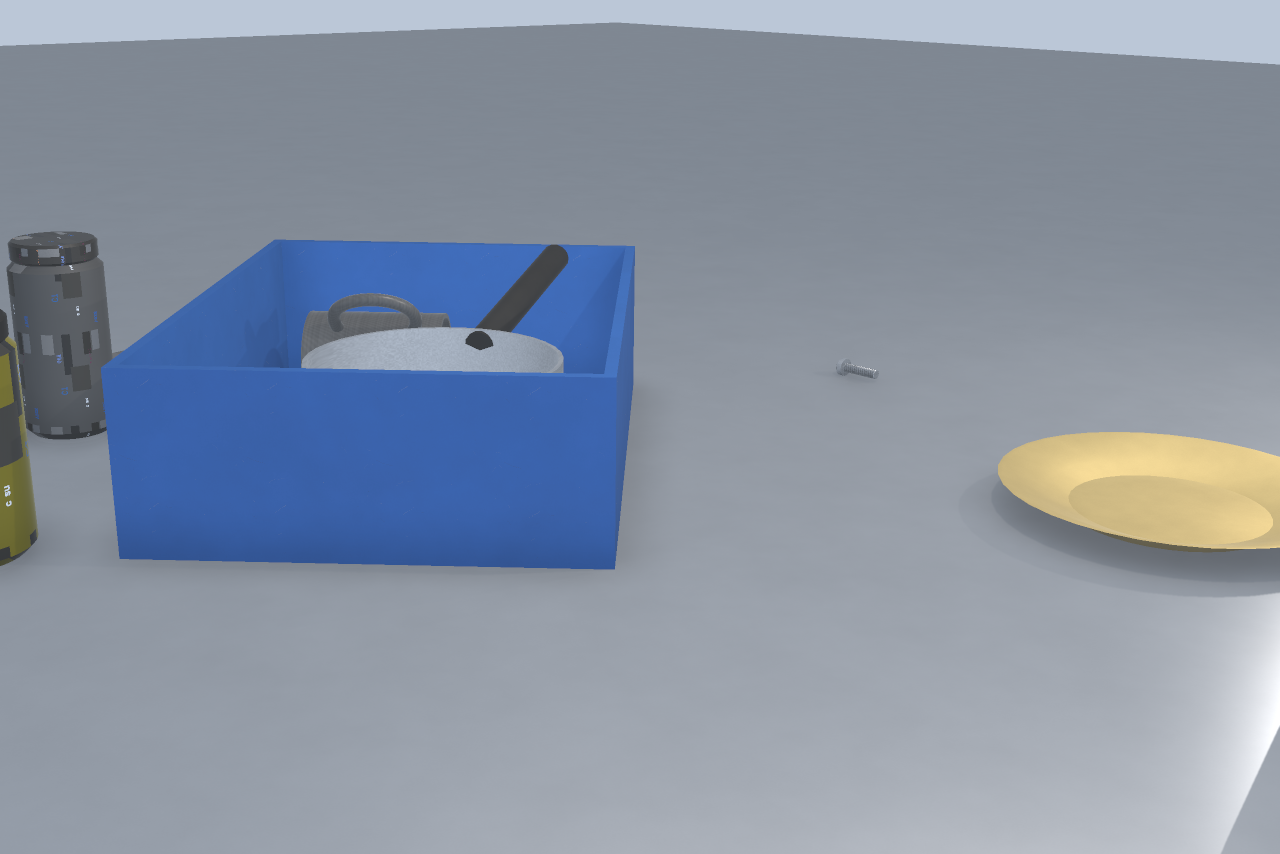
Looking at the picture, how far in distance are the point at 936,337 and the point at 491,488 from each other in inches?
27.16

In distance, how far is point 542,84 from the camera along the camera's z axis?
3.986m

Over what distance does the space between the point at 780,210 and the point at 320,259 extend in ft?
3.345

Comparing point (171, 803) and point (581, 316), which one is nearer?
point (171, 803)

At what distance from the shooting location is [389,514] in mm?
906

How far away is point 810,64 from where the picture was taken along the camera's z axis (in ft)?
15.662

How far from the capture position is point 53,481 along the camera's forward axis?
1.047 meters

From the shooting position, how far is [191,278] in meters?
1.673

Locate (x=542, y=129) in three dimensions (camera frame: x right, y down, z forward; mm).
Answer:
(-195, -595, 3036)

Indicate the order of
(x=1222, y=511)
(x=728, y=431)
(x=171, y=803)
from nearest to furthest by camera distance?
(x=171, y=803) < (x=1222, y=511) < (x=728, y=431)

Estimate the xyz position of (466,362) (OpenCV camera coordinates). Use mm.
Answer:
(-123, -46, 1079)

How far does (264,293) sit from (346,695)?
20.94 inches

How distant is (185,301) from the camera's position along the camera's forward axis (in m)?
1.568

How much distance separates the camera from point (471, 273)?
126.0 cm

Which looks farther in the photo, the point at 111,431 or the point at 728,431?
the point at 728,431

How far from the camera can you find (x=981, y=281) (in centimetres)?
171.3

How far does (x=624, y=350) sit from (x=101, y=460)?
0.390 metres
